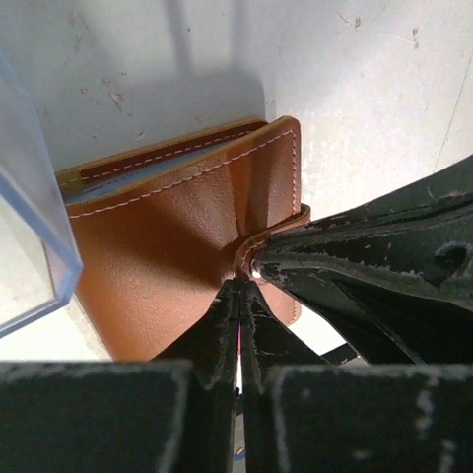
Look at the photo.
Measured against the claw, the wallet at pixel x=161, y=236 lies left.
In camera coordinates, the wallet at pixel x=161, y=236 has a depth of 125 mm.
